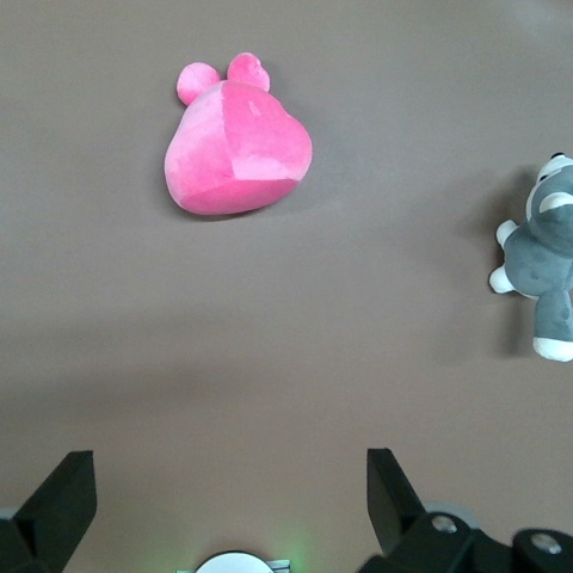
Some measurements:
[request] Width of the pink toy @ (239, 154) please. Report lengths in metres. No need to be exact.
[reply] Approximately 0.17 metres
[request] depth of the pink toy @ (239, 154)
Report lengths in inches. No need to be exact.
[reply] Approximately 21 inches
